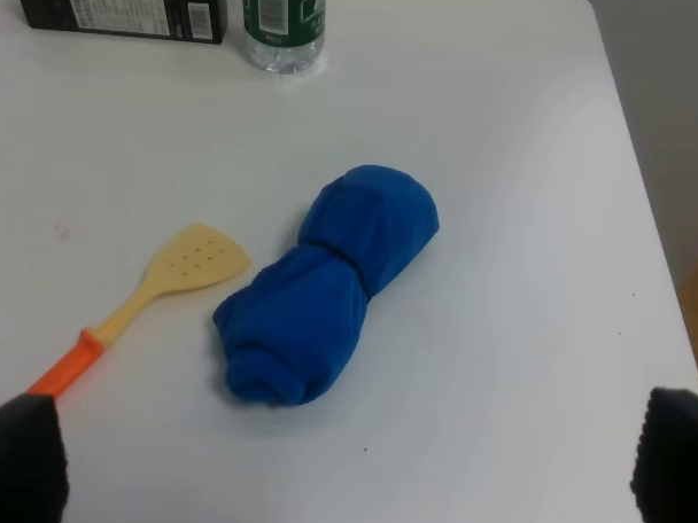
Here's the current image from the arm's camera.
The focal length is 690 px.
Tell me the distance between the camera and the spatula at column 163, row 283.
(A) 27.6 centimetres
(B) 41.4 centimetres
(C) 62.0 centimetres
B
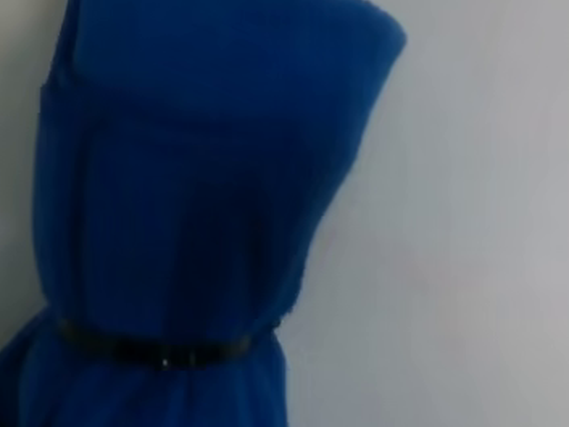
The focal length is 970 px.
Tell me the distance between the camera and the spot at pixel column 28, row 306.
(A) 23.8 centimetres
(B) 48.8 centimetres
A
